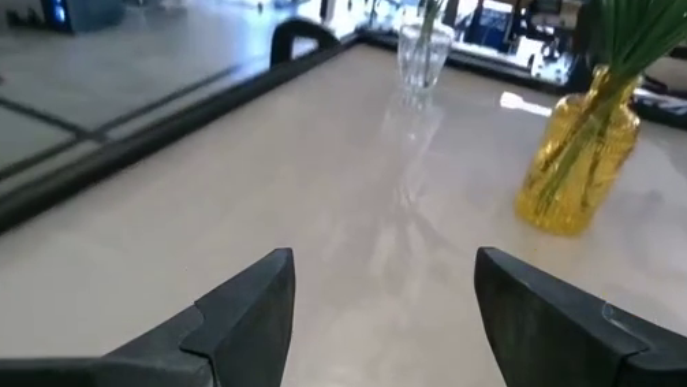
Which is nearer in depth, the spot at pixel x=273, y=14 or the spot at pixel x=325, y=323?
the spot at pixel x=325, y=323
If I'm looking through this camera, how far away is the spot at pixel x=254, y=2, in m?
around 4.74 metres
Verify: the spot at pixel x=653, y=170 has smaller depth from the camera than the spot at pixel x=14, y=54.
yep
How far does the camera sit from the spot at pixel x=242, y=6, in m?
around 4.51 metres
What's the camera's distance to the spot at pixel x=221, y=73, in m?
around 2.93 metres
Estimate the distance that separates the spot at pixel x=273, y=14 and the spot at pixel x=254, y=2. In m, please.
around 0.46 metres
